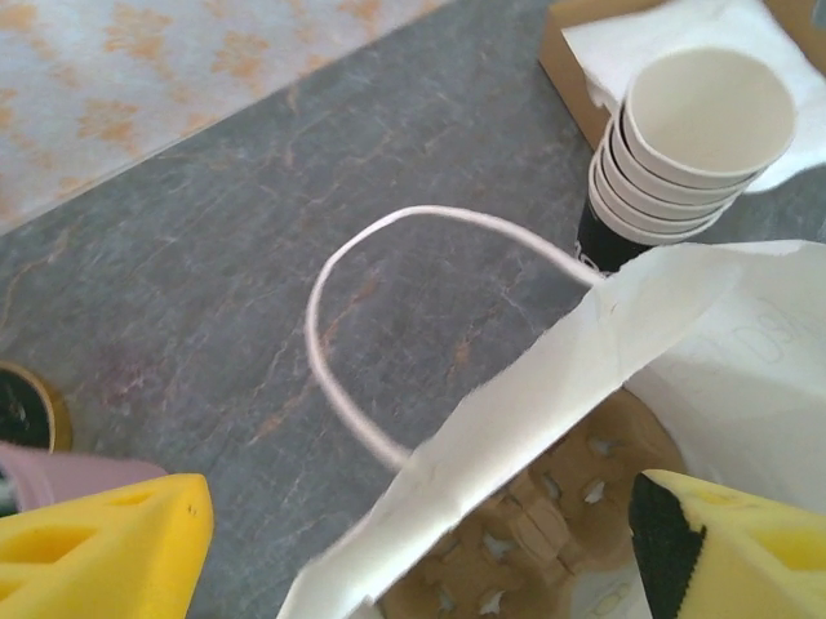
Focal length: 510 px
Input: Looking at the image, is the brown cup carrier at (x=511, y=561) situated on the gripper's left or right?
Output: Right for the brown cup carrier at (x=511, y=561).
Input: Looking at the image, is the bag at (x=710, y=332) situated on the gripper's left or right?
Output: Right for the bag at (x=710, y=332).
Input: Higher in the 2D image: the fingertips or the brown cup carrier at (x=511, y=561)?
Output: In the 2D image, the fingertips appear higher than the brown cup carrier at (x=511, y=561).
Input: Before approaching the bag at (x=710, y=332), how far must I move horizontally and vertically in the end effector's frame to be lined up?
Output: It's 13.2 cm right and 3.4 cm down in the gripper's frame.
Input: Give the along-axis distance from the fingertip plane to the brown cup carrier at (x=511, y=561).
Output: Roughly 16.8 cm.
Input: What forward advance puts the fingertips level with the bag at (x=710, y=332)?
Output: Around 13.0 cm forward.
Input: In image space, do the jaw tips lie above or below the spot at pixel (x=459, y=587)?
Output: The jaw tips appear above the spot at pixel (x=459, y=587) in the frame.
